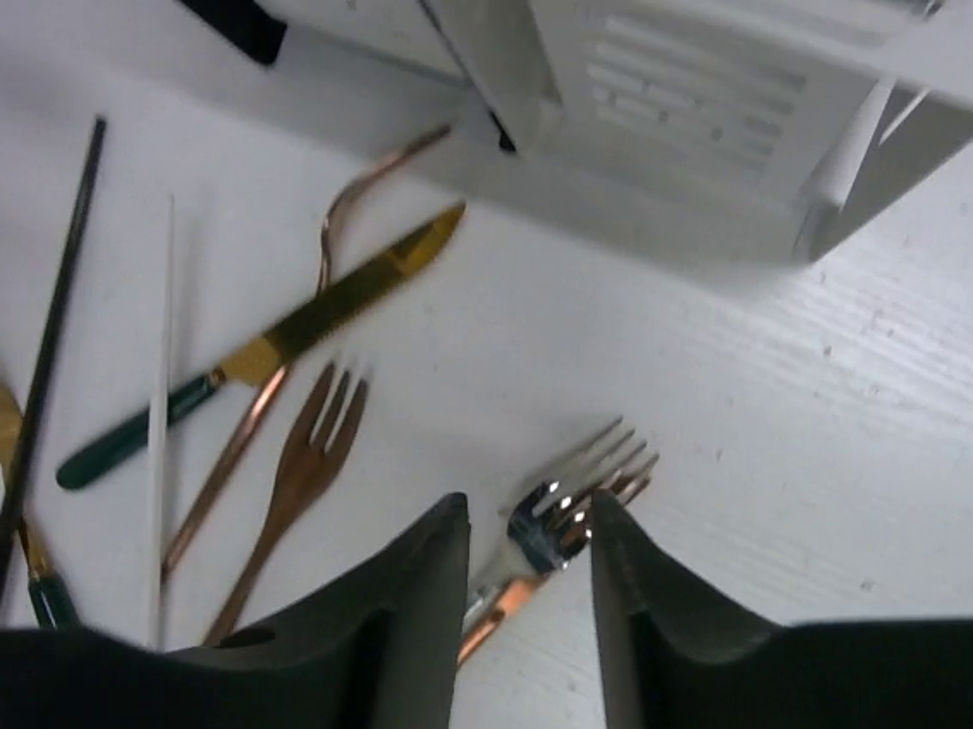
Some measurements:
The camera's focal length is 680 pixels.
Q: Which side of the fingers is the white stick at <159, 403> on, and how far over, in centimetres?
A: 14.8 cm to the left
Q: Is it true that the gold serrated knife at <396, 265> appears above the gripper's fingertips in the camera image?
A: yes
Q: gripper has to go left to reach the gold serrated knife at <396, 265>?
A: yes
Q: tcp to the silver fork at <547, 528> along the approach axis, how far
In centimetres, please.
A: ~4.5 cm
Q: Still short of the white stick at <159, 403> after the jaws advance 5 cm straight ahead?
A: yes
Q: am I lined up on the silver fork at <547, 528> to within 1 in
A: no
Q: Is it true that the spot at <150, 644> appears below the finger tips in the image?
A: yes
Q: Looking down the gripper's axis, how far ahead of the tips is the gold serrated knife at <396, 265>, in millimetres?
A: ~115 mm
